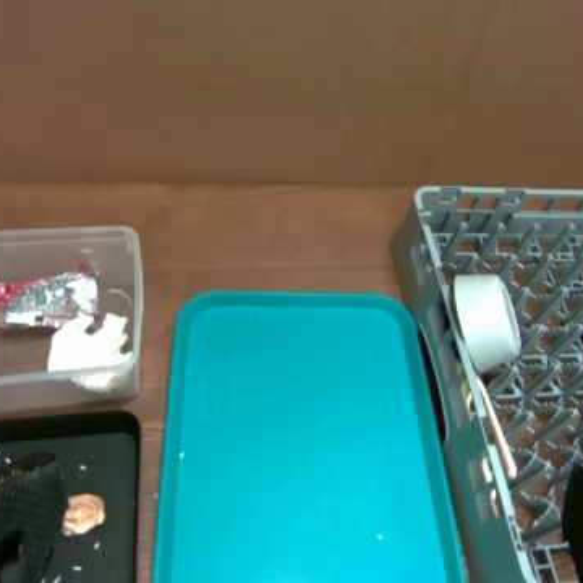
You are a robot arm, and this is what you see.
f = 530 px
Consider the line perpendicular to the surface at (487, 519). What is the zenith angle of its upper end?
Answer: 83°.
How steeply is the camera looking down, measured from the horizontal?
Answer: 54°.
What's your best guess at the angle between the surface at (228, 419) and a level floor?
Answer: 1°.
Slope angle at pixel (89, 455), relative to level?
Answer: 1°.
